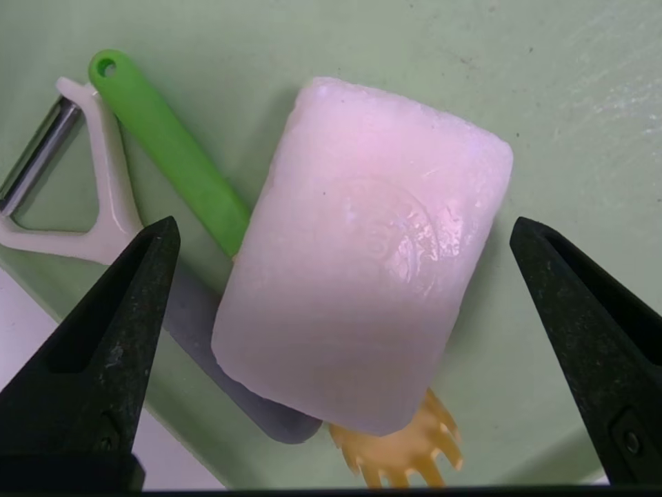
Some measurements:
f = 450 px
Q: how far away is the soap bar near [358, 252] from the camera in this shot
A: 10.6 centimetres.
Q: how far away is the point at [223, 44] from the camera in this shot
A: 14.1 centimetres.
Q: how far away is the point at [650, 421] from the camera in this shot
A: 7.4 centimetres.
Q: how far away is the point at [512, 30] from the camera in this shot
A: 12.8 centimetres.
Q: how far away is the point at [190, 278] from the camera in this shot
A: 15.1 centimetres.
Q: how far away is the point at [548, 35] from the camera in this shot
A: 12.7 centimetres.
